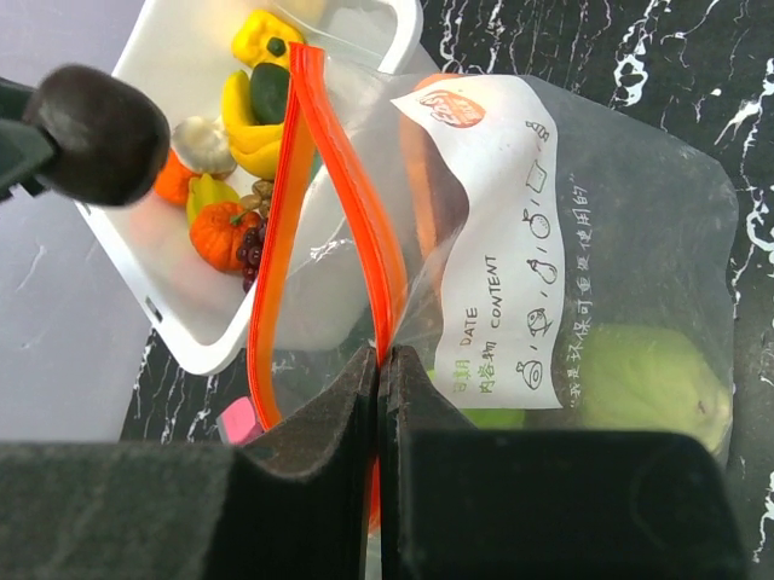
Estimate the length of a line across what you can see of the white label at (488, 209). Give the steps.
Physical size ≈ 11.3 cm
Edges: (469, 77), (517, 407)
Size in the image = sqrt((517 - 469)^2 + (407 - 77)^2) = 333 px
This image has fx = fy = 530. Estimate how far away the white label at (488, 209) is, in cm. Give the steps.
Distance from the camera = focal length * physical size / size in the image = 530 * 11.3 / 333 = 18.0 cm
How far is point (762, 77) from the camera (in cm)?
34.5
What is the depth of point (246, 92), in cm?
59.3
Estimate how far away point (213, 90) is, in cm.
65.6
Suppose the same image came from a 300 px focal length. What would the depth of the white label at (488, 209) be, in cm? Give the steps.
Distance from the camera = focal length * physical size / size in the image = 300 * 11.3 / 333 = 10.2 cm
